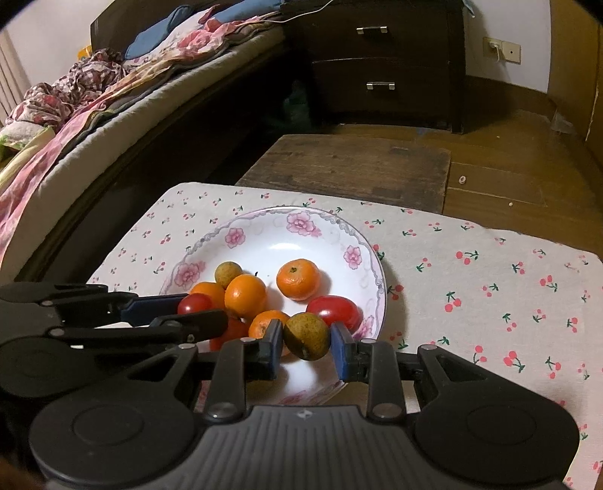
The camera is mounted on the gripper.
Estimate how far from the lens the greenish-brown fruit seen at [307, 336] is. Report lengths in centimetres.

Roughly 13.9 centimetres.

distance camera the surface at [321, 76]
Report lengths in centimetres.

Roughly 81.0 centimetres.

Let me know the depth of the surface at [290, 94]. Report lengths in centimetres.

Roughly 81.8 centimetres.

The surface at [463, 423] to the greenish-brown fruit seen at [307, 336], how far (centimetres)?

Roughly 9.7 centimetres.

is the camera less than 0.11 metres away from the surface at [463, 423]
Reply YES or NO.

YES.

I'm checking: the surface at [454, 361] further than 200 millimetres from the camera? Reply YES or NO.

NO.

